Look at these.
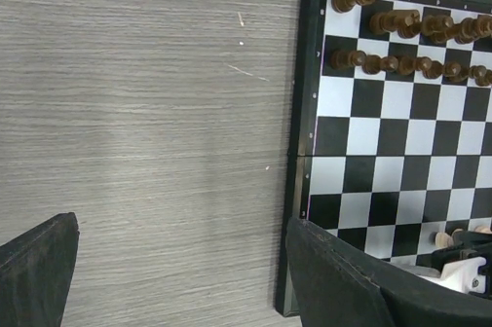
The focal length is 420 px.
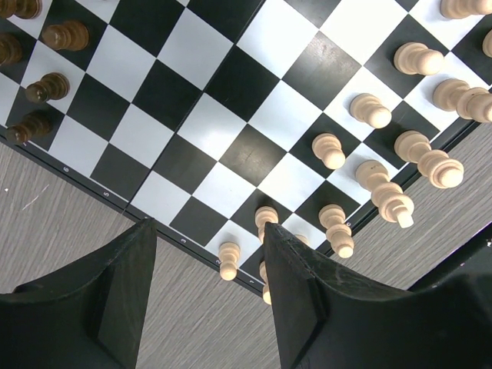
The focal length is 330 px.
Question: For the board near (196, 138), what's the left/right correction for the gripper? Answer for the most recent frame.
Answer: left: 8 mm

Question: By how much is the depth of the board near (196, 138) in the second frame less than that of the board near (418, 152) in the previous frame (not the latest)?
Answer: 168 mm

